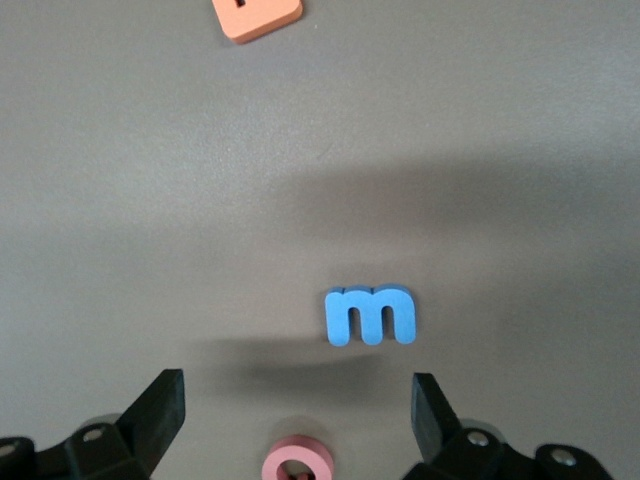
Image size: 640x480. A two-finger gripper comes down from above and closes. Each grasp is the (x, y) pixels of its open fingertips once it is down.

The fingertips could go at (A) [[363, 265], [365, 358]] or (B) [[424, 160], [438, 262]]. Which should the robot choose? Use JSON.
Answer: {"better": "A", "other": "misses"}

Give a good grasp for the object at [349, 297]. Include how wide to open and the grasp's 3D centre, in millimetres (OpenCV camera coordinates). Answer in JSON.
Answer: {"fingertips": [[370, 259], [373, 363]], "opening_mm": 47, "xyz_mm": [21, 29, 166]}

